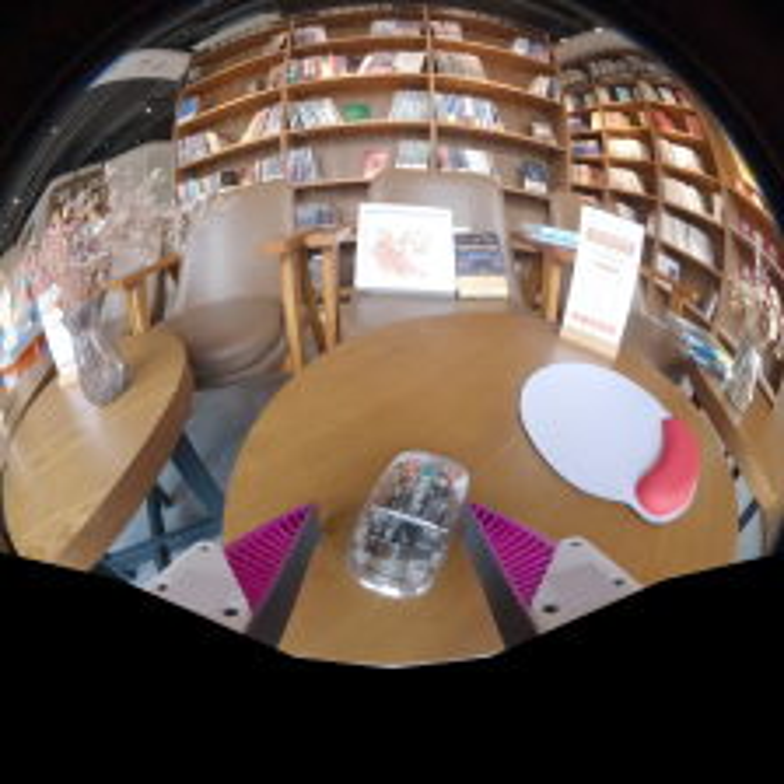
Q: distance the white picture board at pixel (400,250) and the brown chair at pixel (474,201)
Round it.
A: 33 centimetres
